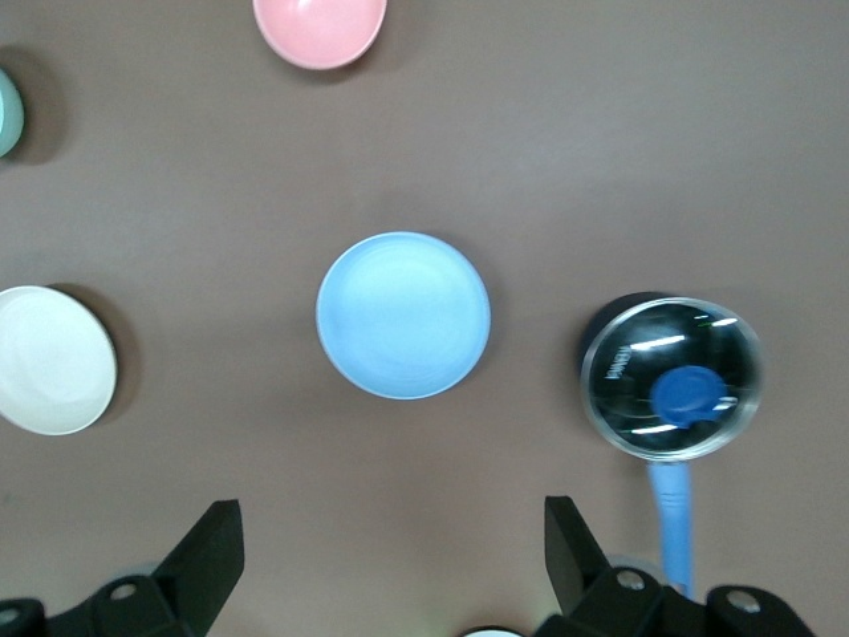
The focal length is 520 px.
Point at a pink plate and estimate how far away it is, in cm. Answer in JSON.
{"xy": [316, 33], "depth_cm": 55.8}
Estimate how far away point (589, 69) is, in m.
0.538
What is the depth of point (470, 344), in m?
0.603
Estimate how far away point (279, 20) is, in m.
0.552
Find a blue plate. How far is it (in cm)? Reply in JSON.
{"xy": [402, 308], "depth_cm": 61.0}
